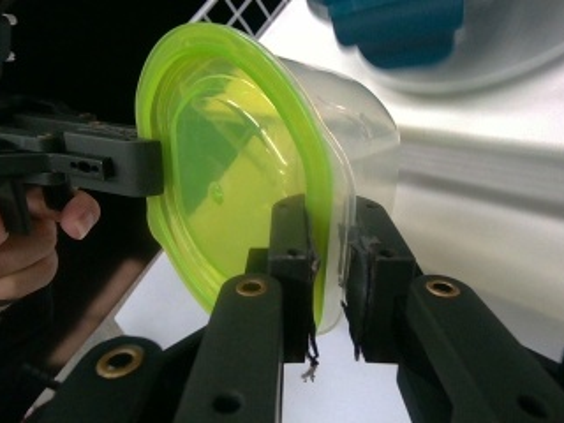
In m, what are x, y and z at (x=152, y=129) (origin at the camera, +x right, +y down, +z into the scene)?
(-0.054, -0.034, 0.161)

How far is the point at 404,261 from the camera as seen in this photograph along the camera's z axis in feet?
0.240

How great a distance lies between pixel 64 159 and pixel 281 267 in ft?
0.405

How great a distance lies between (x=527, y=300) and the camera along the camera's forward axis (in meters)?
0.280

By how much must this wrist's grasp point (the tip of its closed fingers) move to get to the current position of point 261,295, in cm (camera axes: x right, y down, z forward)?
(-1.4, 0.9, -4.3)

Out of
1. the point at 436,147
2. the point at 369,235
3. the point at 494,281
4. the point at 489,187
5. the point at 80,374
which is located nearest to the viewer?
the point at 80,374

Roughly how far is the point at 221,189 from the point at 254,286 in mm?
74

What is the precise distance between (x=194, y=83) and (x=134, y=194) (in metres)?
0.055

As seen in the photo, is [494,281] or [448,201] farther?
[448,201]

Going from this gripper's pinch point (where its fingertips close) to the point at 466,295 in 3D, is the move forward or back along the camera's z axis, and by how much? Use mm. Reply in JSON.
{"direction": "back", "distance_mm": 44}

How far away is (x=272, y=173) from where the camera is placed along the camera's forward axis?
11.6cm

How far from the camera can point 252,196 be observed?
128mm

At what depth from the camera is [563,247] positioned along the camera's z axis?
28.6 cm

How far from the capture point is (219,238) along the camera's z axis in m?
0.155

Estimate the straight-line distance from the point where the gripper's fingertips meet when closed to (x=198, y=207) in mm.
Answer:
66

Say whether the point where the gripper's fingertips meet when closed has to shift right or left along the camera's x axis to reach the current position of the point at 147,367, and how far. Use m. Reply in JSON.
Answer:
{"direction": "left", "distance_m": 0.029}

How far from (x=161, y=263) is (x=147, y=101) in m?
0.464

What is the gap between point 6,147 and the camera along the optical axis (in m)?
0.158

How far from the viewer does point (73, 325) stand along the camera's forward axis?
4.114 feet

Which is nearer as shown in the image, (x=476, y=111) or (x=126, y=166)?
(x=126, y=166)

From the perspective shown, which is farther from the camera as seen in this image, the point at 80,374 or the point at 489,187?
the point at 489,187

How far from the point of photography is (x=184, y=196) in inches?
6.47

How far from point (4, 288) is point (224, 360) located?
0.695ft

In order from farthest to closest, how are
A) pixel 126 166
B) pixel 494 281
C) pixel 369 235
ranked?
pixel 494 281
pixel 126 166
pixel 369 235

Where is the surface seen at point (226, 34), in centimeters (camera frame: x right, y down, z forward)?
(-1.5, -4.8, 10.3)

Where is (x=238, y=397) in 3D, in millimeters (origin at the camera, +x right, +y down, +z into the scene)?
(-5, 24, 48)

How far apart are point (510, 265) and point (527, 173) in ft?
0.294
